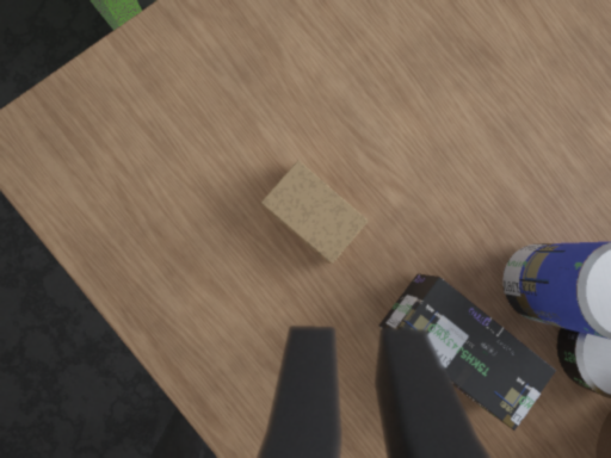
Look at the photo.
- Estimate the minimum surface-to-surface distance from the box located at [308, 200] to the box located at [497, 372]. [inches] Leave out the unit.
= 2.8
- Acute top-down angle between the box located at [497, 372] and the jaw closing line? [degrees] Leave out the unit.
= 37
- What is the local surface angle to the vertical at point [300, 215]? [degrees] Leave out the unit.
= 90
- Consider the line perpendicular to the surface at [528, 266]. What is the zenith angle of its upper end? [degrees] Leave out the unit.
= 90
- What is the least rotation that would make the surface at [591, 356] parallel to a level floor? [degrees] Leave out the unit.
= 0
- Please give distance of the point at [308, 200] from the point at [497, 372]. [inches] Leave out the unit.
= 8.4
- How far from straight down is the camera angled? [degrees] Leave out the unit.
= 6
